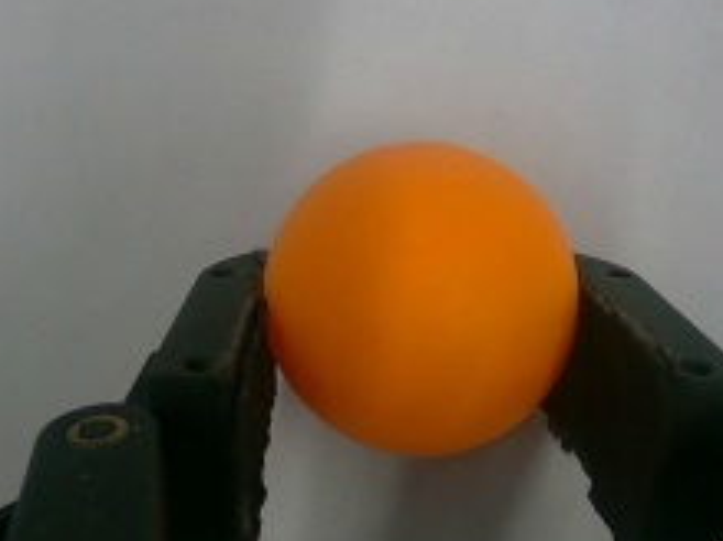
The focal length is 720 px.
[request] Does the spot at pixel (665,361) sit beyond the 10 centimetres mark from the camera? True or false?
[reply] False.
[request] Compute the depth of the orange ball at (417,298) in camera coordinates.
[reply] About 7.2 centimetres.
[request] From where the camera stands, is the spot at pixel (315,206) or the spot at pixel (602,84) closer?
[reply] The spot at pixel (315,206).
